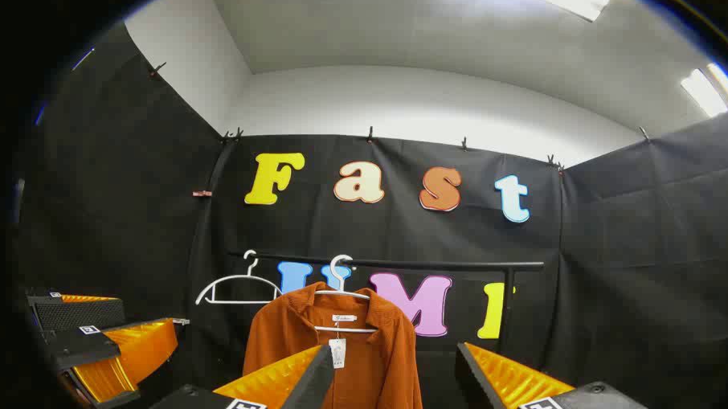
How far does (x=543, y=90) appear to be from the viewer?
1.961 metres

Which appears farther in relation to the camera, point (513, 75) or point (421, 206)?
point (513, 75)

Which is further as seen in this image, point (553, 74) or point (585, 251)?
point (553, 74)

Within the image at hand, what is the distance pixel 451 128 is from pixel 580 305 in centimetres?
155.6

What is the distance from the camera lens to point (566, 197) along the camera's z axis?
1104mm

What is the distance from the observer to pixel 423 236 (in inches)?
43.32

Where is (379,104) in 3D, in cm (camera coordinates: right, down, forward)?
(10.1, -88.5, 186.6)

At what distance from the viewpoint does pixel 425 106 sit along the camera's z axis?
1853 millimetres

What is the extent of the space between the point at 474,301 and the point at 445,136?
1198mm

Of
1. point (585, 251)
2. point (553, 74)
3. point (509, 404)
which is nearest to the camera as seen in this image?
point (509, 404)

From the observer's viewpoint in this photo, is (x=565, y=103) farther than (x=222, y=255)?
Yes

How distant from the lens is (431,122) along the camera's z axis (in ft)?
5.836

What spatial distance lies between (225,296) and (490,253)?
4.104 feet

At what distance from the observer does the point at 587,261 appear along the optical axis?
83.3 centimetres

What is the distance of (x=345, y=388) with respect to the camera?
1.538 ft

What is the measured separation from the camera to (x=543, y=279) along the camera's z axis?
0.953 metres

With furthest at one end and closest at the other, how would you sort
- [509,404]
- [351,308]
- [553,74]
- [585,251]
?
[553,74] → [585,251] → [351,308] → [509,404]

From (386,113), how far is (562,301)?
1779 mm

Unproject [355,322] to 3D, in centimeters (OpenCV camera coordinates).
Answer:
(-2.6, 30.8, 53.7)

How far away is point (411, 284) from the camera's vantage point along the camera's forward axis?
101.1 centimetres

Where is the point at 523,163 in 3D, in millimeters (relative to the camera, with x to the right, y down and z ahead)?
(884, -293, 1236)

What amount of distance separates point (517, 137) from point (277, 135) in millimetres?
1714

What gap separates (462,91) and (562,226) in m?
1.562
